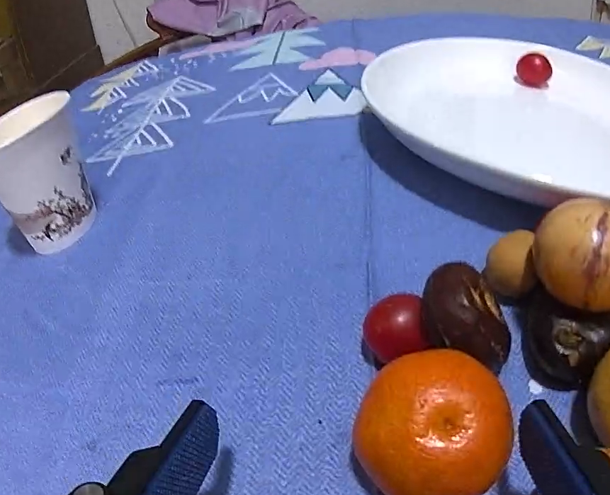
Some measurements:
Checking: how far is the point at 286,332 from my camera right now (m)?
0.176 m

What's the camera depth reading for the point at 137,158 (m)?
0.322 m

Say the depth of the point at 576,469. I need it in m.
0.068 m

